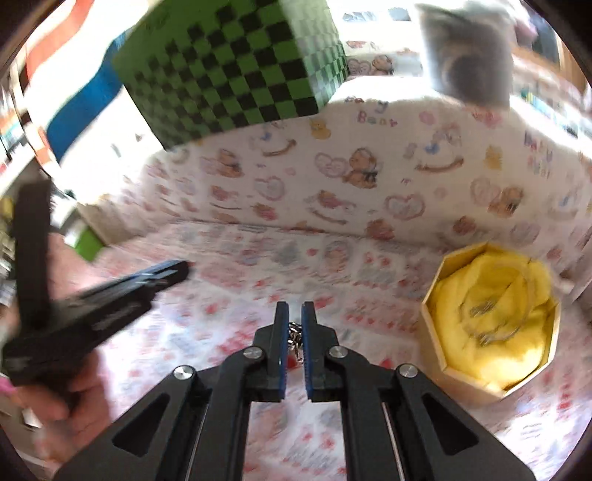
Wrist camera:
What's farther from the viewpoint: the spot at x=252, y=175 or the spot at x=187, y=218?
The spot at x=187, y=218.
How far does the spot at x=157, y=121 lie from the point of view of this shot? Roughly is fine.
16cm.
Estimate the distance between the camera and the spot at x=193, y=208. Roughly is fine.
31cm.
Which object lies further away from the lens, the spot at x=132, y=204 or the spot at x=109, y=319?
The spot at x=132, y=204.
How far is the spot at x=114, y=344 from me, looking through this camera? Roughly is fine.
22cm.
what's the real distance the spot at x=109, y=319 to the spot at x=193, y=208
Roughly is fine.
25cm.
